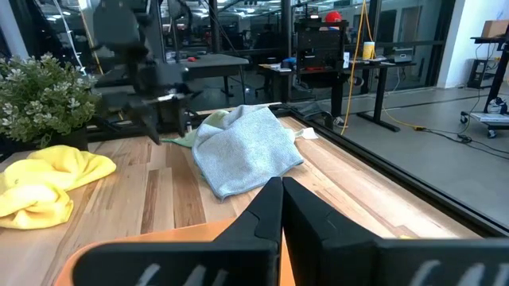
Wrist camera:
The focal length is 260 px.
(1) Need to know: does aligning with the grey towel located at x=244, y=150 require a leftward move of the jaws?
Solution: yes
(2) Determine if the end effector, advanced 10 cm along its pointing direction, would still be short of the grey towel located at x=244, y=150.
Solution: yes
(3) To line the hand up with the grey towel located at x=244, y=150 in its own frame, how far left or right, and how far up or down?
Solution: left by 3.5 cm / down by 11.4 cm
